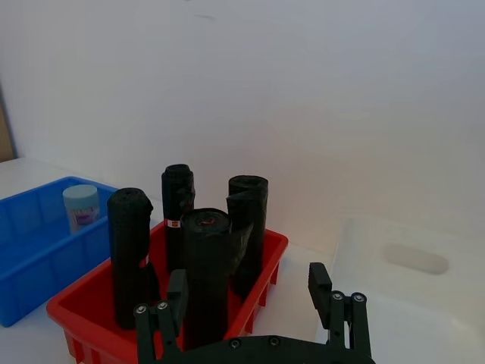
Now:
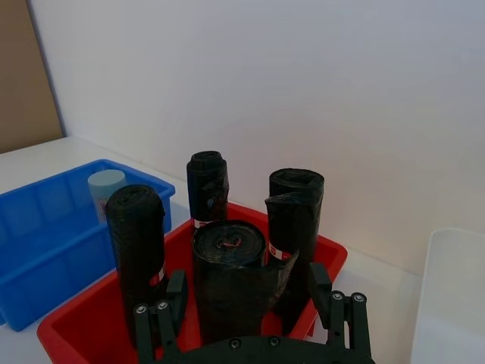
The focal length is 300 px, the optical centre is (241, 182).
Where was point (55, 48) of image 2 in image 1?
[12, 72]
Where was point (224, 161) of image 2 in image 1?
[191, 172]
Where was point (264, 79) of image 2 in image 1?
[217, 108]
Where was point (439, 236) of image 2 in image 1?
[349, 221]
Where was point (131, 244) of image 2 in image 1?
[127, 232]
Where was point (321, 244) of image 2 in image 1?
[268, 235]
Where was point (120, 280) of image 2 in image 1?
[113, 267]
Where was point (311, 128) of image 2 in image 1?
[257, 147]
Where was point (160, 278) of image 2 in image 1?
[146, 262]
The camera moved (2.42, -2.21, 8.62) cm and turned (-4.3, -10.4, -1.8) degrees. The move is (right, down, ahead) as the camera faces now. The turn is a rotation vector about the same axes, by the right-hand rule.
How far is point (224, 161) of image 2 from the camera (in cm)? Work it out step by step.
Match in image 1: (191, 172)
Lens distortion: small
Without the rotation = (191, 172) rotated by (4.3, 10.4, 1.8) degrees = (246, 149)
Disparity in x = 246 - 224 = 22 px
Pixels from centre = 246 - 241 = 5 px
Depth = (focal length · move right - pixels from centre · move ahead) / disparity = (300 · 2.42 - 5 · 8.62) / 22 = (726 - 43.1) / 22 = 682.9 / 22 = 31.0 cm
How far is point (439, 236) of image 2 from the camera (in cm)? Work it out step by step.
Match in image 1: (349, 221)
Lens distortion: small
Without the rotation = (349, 221) rotated by (4.3, 10.4, 1.8) degrees = (413, 205)
Disparity in y = 205 - 236 = -31 px
Pixels from centre = 205 - 182 = 23 px
Depth = (focal length · move down - pixels from centre · move ahead) / disparity = (300 · (-2.21) - 23 · 8.62) / (-31) = (-663 - 198.26) / (-31) = -861.26 / (-31) = 27.8 cm
